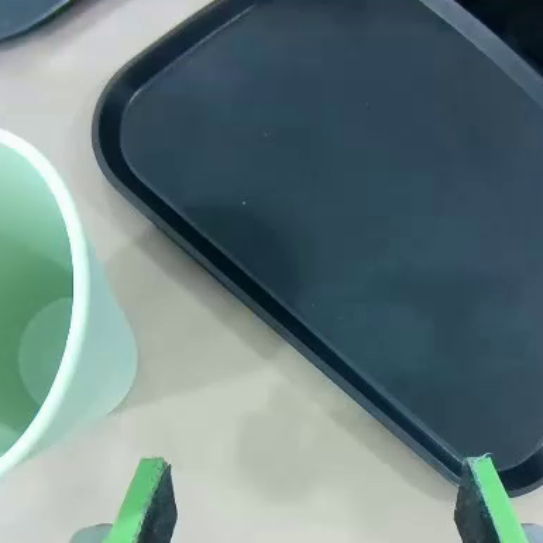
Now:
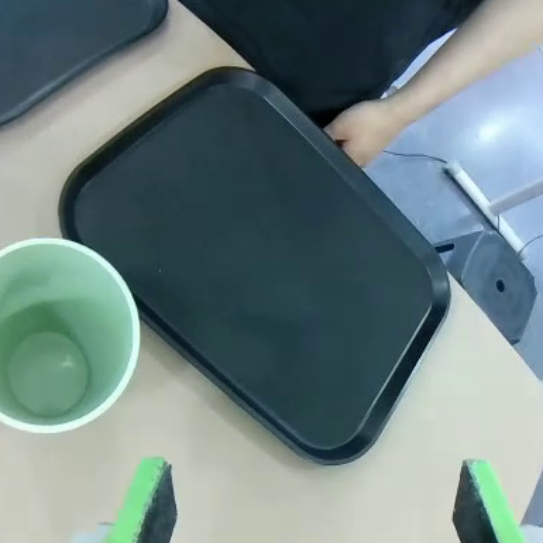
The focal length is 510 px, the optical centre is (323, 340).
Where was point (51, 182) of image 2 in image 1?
[87, 96]
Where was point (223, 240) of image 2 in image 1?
[343, 158]
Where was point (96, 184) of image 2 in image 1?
[153, 90]
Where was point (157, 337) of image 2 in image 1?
[240, 303]
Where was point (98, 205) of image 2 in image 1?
[154, 117]
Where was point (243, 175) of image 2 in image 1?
[369, 71]
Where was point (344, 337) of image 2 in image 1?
[527, 303]
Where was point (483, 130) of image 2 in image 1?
out of view
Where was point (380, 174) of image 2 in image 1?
hidden
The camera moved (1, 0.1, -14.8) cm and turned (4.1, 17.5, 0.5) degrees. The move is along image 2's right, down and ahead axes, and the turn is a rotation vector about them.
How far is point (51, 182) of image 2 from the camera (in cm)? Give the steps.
In image 1: (87, 96)
Lens distortion: too large to triangulate
Depth ~ 35.9 cm
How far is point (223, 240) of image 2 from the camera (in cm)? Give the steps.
In image 1: (343, 158)
Lens distortion: too large to triangulate
Depth ~ 42.5 cm
